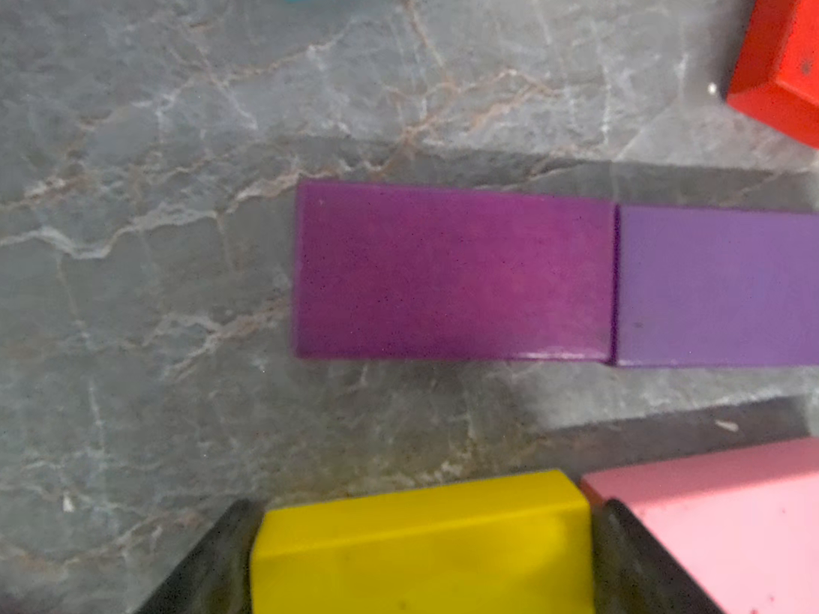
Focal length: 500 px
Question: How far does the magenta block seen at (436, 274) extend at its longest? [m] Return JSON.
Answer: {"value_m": 0.058}

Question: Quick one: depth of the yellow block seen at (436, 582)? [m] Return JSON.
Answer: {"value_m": 0.086}

